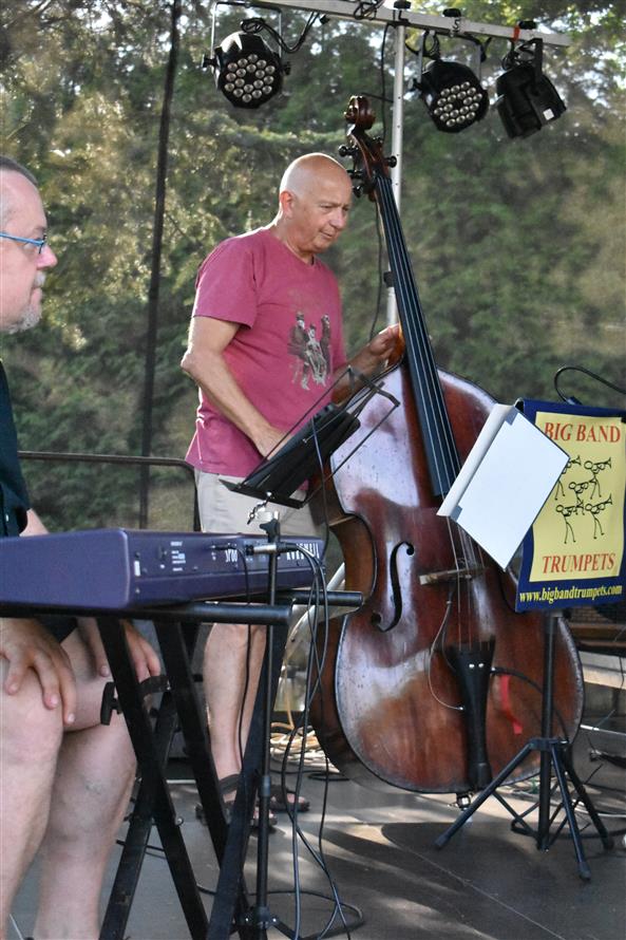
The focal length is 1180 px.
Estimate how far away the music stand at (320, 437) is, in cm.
190.1
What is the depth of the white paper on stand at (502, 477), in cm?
234.8
